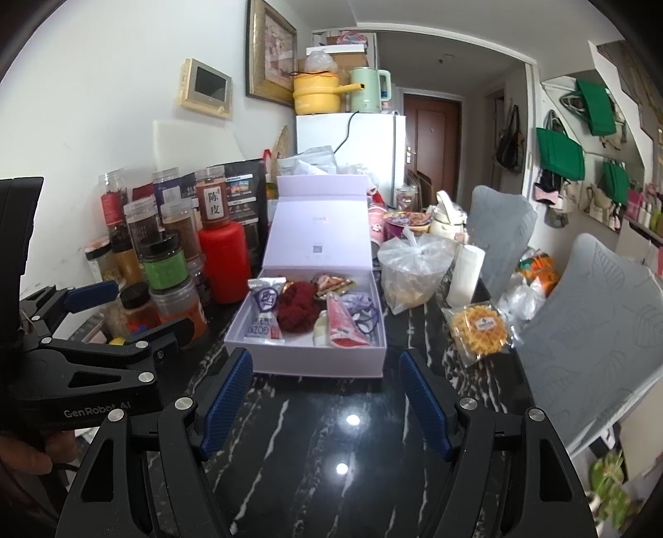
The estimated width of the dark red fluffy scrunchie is 2.8 inches.
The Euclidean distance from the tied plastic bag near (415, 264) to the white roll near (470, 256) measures 4.3 inches.
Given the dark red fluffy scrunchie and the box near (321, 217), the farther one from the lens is the box.
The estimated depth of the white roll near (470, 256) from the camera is 16.2 inches.
